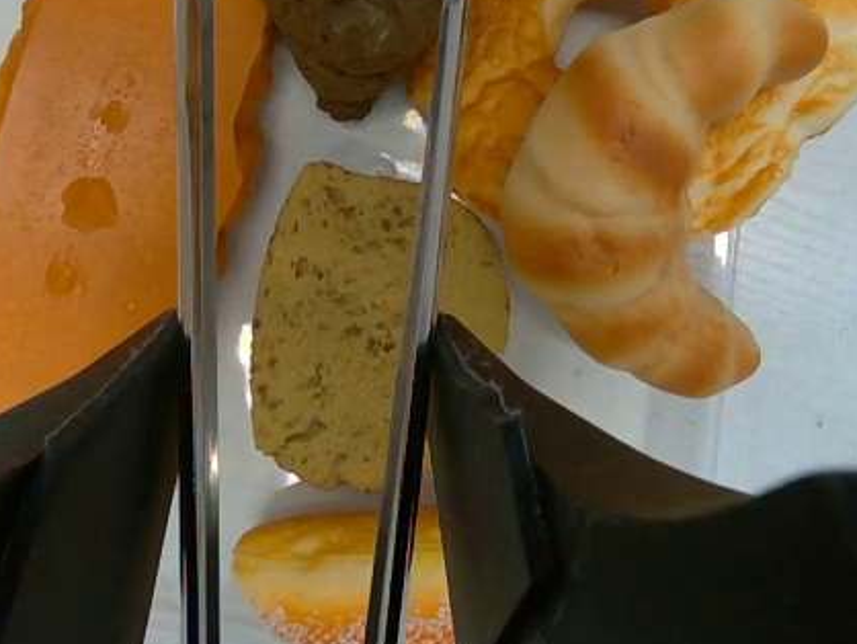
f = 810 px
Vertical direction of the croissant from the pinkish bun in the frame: up
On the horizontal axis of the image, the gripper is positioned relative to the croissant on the left.
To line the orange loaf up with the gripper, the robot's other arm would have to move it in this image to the right.
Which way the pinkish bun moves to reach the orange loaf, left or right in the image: left.
